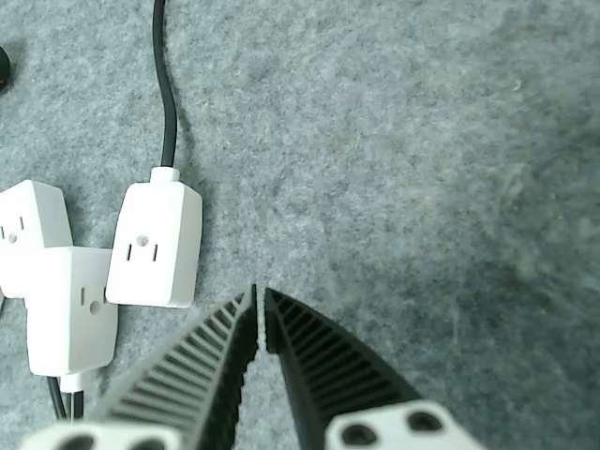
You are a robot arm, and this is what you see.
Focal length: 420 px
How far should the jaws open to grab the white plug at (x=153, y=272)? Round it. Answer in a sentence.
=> Side to side, the width of the white plug at (x=153, y=272) is about 0.03 m.
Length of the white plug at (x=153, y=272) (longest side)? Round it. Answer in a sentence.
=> Based on the photo, the length of the white plug at (x=153, y=272) is estimated at 0.06 m.
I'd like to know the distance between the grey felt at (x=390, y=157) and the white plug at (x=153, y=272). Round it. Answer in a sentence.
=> The segment joining the grey felt at (x=390, y=157) and the white plug at (x=153, y=272) has a length of 0.10 m.
